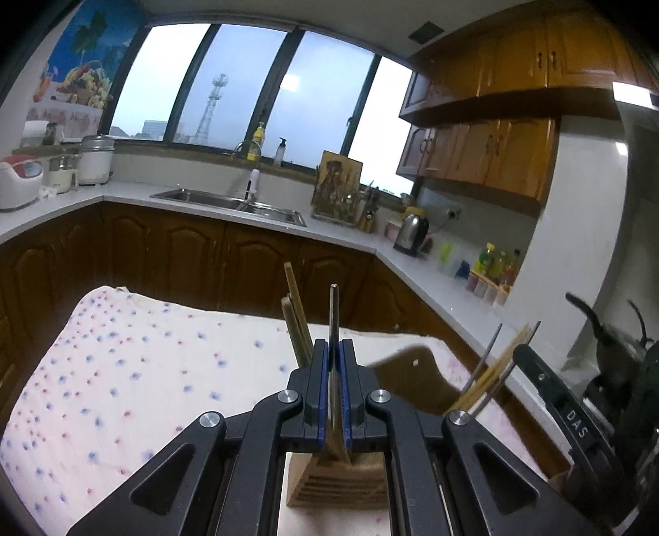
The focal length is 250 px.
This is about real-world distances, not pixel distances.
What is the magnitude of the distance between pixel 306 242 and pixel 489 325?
31.08 inches

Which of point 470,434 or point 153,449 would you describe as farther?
point 153,449

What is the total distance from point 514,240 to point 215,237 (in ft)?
4.576

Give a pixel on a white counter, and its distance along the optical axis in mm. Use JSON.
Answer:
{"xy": [350, 239], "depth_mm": 1208}

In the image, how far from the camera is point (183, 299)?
3.418ft

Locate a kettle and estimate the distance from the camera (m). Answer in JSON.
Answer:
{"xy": [412, 230], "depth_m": 1.270}

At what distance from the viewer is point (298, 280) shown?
3.747 ft

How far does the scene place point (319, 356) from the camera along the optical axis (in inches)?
4.07

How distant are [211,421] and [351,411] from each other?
43 mm

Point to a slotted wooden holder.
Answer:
(341, 478)

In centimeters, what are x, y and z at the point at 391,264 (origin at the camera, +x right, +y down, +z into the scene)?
(24.1, -7.3, 102.3)

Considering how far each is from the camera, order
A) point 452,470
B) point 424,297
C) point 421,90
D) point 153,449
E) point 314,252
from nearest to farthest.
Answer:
point 452,470
point 153,449
point 424,297
point 314,252
point 421,90

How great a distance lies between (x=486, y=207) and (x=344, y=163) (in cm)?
86.0

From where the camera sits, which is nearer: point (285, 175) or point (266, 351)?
point (266, 351)

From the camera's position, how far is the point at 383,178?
1.758 metres

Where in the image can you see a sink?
[231,202]

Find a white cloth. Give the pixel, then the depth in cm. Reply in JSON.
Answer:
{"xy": [123, 371], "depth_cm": 21.6}

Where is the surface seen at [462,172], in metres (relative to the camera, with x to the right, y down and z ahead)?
(0.639, -0.545, 1.052)

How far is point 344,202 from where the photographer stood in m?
1.434

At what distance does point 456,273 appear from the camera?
3.726ft

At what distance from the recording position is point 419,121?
4.638 ft

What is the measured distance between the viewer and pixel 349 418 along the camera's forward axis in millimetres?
69
